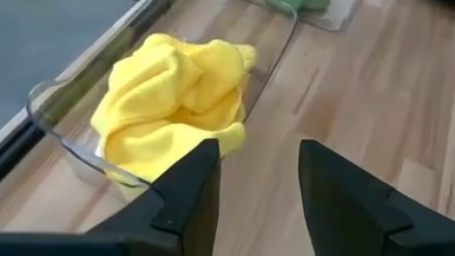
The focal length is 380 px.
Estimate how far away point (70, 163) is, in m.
0.398
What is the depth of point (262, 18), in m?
0.569
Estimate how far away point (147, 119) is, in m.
0.340
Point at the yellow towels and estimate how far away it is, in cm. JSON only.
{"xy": [173, 102], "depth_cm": 35.3}
